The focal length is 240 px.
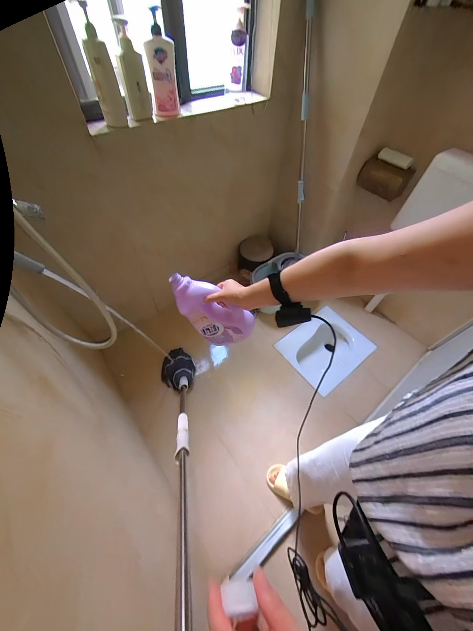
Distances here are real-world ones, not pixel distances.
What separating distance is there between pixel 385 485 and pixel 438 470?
0.10m

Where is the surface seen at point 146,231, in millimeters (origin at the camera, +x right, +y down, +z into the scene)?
(-458, -430, 1239)

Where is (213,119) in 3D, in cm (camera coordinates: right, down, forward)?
(-9.1, -78.3, 97.4)

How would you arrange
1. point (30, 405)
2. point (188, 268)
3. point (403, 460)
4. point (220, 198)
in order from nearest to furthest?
point (403, 460), point (30, 405), point (220, 198), point (188, 268)

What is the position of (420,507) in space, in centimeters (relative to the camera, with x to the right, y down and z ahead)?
(17.4, 18.1, 22.9)

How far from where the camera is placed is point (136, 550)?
0.47m

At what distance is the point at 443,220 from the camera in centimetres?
24.5

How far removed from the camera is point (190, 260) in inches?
59.40

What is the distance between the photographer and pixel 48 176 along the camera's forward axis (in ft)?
2.86

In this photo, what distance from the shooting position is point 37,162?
83.1 cm

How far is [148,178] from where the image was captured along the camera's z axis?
1.08 meters

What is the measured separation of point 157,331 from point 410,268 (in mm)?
1371

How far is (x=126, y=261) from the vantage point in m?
1.25

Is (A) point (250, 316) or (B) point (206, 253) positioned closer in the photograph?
(A) point (250, 316)

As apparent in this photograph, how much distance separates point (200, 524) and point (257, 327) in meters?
0.95

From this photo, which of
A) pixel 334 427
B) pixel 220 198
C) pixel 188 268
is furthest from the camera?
pixel 188 268

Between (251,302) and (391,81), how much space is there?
99.7 cm

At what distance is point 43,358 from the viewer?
0.56 meters

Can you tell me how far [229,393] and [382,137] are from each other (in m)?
1.38

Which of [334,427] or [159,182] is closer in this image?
[159,182]

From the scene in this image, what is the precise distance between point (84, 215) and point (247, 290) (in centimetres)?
89.7

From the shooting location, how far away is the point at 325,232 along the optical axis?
1376 millimetres

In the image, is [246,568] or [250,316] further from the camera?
[246,568]
